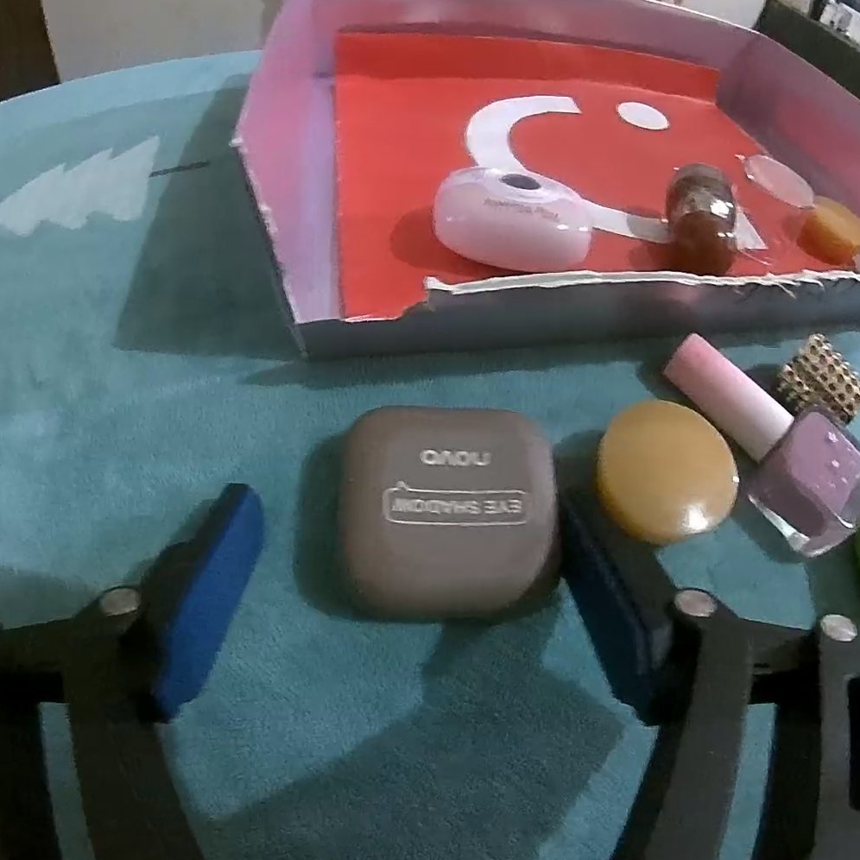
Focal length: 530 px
> More than 3 cm wide: is that true of the grey eye shadow case seen at (x=449, y=498)?
a) Yes
b) No
a)
> Who is nearer to the camera, the pink-walled box seen at (x=804, y=120) or the grey eye shadow case seen at (x=449, y=498)?
a) the grey eye shadow case
b) the pink-walled box
a)
